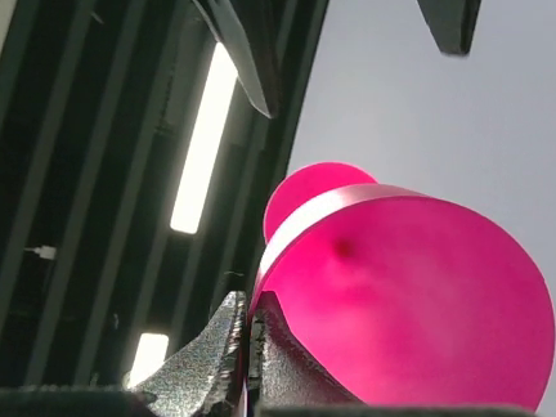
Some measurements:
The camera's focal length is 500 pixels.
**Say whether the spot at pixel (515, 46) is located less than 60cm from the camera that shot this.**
no

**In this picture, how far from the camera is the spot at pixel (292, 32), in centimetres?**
~209.2cm

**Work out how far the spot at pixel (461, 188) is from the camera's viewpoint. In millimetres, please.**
~759mm

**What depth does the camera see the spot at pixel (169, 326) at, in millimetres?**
~1793mm

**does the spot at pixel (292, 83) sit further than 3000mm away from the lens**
no

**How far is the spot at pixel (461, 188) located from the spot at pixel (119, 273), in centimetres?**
~125.9cm

